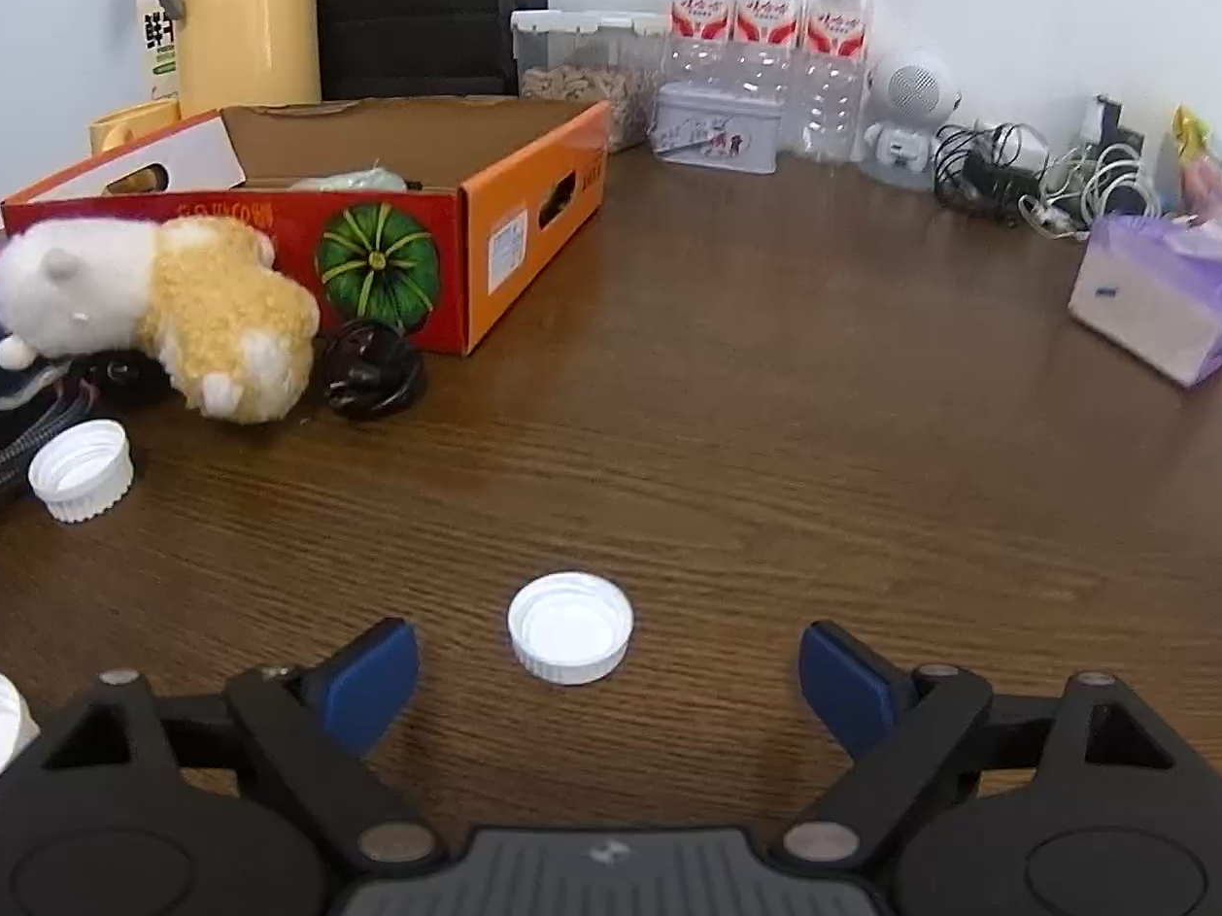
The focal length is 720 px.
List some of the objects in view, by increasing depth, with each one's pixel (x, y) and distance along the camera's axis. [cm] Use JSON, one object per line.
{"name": "white bottle cap", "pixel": [564, 627], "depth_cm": 17.1}
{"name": "white bottle cap", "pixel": [86, 468], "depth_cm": 19.8}
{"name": "orange cardboard box", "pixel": [505, 184], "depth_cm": 27.8}
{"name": "clear plastic container", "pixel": [615, 58], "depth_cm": 53.3}
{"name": "small white box", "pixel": [696, 124], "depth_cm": 55.1}

